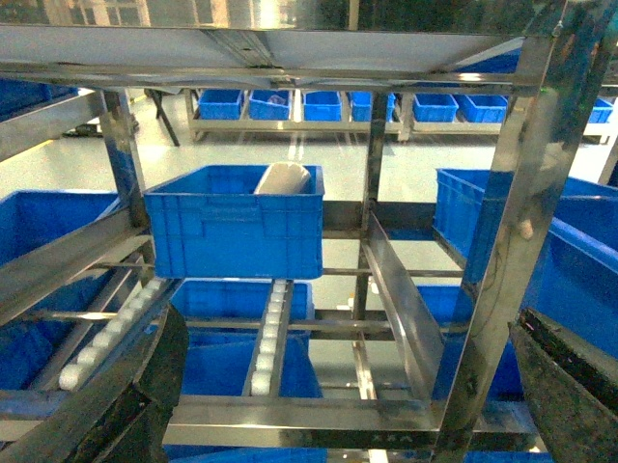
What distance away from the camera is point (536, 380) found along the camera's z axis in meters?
0.088

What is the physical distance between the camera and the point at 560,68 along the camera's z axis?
0.772ft

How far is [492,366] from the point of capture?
0.363 meters

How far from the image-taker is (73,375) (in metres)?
0.482

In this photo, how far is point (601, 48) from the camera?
0.750ft

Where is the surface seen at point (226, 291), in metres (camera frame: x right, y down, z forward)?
(-0.301, 0.174, 1.297)

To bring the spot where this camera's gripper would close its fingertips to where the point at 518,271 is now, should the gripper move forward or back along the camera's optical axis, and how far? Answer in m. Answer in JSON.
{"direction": "forward", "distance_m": 0.208}

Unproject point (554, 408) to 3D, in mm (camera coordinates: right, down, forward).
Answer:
(50, 36, 82)

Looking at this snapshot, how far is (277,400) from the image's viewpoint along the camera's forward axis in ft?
1.486

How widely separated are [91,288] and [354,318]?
0.788m

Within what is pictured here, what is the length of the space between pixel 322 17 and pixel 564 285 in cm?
46.5

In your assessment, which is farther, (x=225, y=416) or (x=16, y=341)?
(x=16, y=341)

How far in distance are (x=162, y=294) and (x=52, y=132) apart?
0.412 metres

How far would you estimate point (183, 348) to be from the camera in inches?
3.87

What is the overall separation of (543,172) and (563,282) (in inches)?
12.09

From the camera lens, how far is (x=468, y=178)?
1.080m

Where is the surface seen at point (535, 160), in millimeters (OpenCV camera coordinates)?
(149, -54, 265)

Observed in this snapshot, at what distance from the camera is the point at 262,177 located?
1077mm

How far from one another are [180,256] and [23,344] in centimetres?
40.4

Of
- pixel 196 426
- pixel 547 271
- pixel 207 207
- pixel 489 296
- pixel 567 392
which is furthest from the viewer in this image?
pixel 207 207

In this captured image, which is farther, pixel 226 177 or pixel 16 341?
pixel 226 177

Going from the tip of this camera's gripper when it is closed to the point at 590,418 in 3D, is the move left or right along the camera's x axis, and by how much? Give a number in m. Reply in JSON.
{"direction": "right", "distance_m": 0.042}

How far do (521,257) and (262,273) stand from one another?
514 mm

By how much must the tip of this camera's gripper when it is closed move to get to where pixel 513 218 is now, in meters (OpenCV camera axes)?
(0.136, -0.038, 0.186)

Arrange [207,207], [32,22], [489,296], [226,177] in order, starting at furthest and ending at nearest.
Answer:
[226,177], [207,207], [489,296], [32,22]

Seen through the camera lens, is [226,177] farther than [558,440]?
Yes

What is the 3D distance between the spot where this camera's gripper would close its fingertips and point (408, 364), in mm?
514
